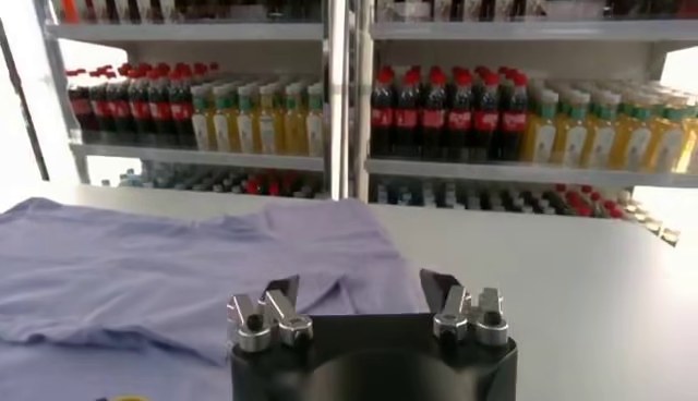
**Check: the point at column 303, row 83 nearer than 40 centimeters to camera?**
No

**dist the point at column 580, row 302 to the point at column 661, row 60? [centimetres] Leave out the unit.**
118.8

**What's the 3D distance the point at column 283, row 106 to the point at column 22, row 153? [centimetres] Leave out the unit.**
187.8

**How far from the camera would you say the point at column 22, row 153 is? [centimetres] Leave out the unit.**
197.0

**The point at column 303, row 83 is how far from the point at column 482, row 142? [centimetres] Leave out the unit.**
55.3

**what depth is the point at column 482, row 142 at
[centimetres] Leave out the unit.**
95.0

